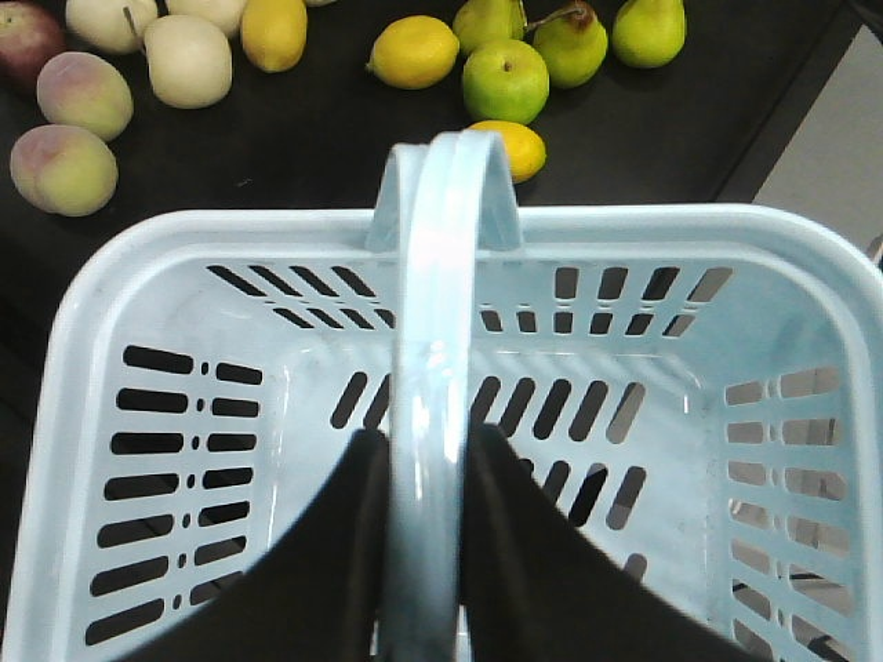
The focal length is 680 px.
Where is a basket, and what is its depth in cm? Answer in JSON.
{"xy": [672, 359], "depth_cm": 32.6}
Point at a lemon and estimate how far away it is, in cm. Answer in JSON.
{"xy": [415, 51], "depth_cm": 62.7}
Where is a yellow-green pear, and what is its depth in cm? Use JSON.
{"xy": [649, 35], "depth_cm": 64.7}
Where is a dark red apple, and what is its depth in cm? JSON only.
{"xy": [32, 35], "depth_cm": 61.1}
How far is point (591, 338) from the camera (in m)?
0.326
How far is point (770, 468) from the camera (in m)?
0.267
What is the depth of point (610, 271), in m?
0.263
